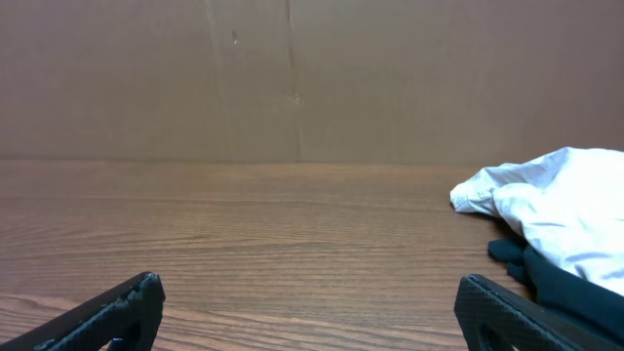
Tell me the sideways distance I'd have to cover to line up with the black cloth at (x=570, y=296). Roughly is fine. 21 cm to the right
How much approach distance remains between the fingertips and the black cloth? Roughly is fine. 12 cm
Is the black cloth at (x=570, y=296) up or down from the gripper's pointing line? down
